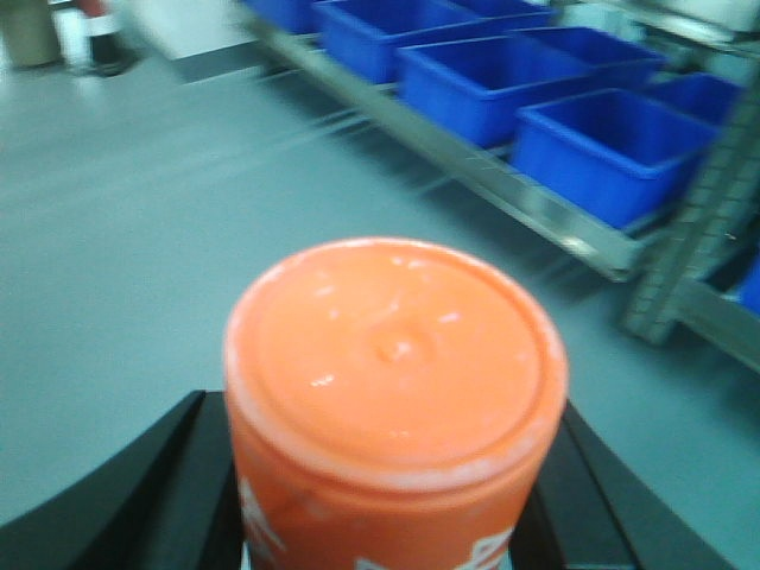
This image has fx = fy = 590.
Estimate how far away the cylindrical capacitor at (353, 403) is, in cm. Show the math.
Physical size ≈ 4.9 cm
Opposite edges: (227, 403), (564, 403)
Size in the image = 564 − 227 = 337 px
Depth = focal length × physical size ÷ size in the image = 590 × 4.9 ÷ 337 = 8.6 cm
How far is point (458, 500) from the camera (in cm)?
7.8
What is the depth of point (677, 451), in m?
1.322
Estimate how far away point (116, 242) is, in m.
1.765
